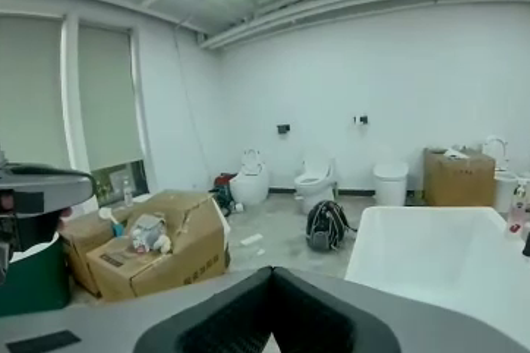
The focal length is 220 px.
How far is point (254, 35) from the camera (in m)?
3.145
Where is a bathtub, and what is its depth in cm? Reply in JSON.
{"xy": [454, 259], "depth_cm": 99.7}
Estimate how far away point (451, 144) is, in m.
2.416
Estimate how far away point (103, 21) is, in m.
1.879
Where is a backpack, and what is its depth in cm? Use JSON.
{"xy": [327, 223], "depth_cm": 182.0}
